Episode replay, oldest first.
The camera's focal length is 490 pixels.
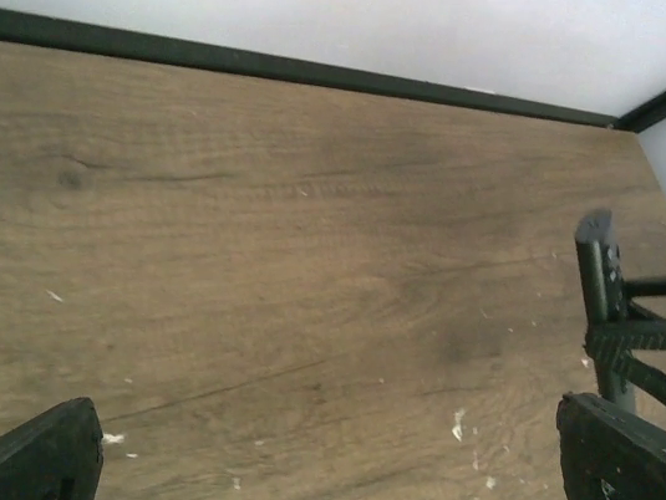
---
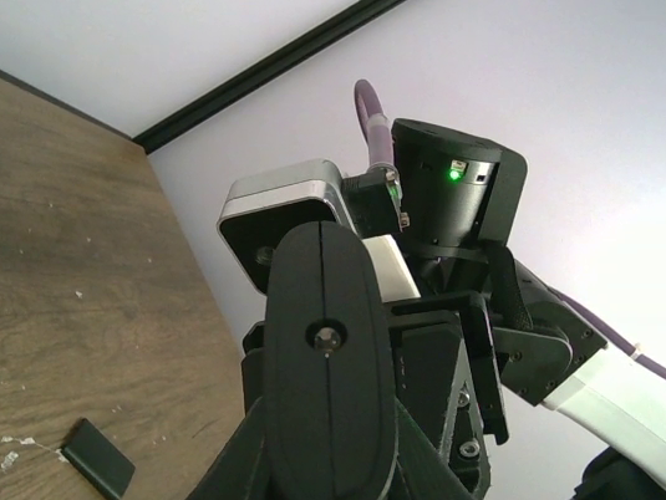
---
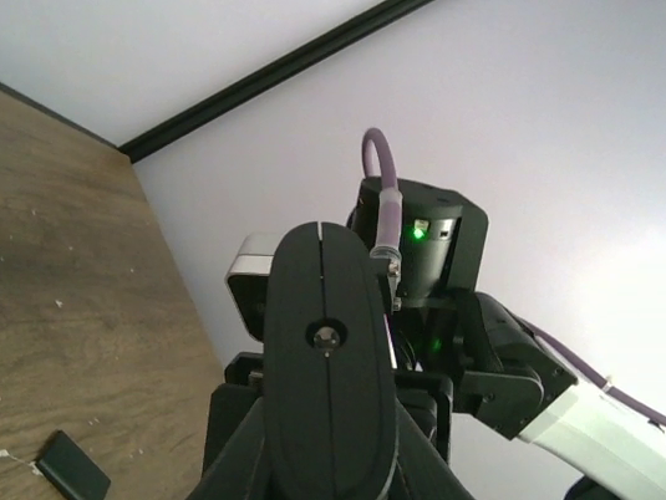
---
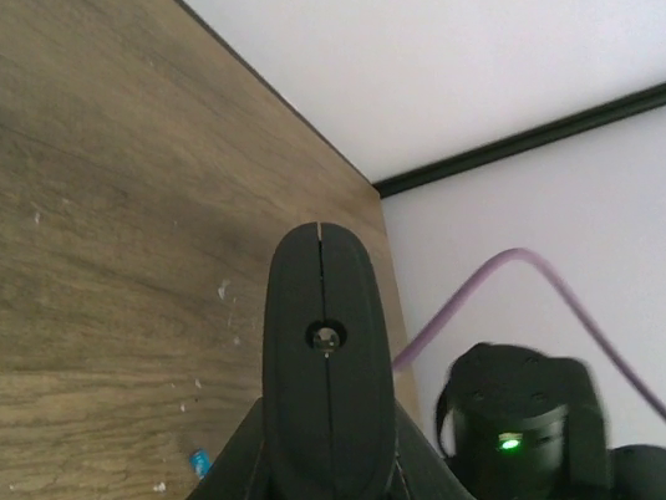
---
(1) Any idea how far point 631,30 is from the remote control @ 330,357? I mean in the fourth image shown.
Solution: ~80 cm.
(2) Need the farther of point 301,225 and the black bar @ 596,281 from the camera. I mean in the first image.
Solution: Point 301,225.
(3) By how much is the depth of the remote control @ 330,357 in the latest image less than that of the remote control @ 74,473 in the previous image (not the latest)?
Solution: 32 cm.
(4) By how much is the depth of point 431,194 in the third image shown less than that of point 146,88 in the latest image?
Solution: 12 cm.
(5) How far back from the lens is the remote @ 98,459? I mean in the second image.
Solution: ~39 cm.
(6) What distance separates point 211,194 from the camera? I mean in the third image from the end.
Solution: ~85 cm.
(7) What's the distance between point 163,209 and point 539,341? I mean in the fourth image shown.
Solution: ~66 cm.
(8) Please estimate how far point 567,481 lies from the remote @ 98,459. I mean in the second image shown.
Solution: ~66 cm.
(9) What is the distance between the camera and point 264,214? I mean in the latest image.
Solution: ~52 cm.
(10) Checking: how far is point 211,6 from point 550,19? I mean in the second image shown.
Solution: ~54 cm.
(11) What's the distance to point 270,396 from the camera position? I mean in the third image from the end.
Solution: ~6 cm.
